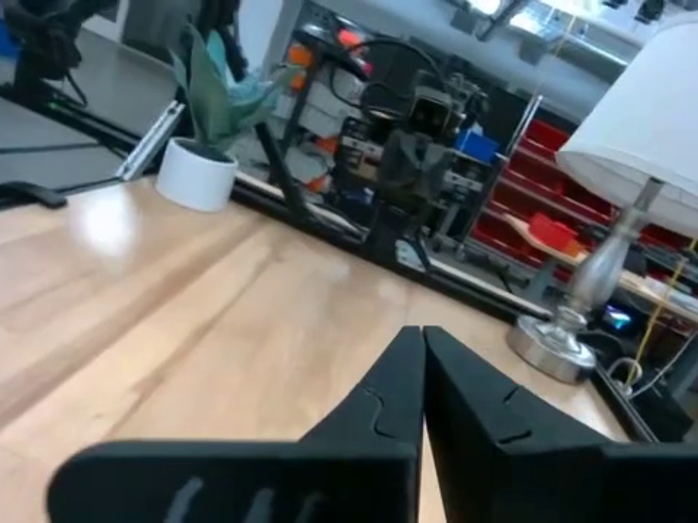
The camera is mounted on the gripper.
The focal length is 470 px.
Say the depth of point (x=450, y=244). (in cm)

Approximately 459.6 centimeters.

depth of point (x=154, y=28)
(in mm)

4748 millimeters or so.

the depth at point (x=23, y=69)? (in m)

0.735 meters.

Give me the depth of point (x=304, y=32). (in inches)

I'd say 96.3 inches.

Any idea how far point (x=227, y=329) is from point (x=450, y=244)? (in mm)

Just about 4318 millimeters.

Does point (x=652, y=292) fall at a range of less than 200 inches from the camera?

Yep

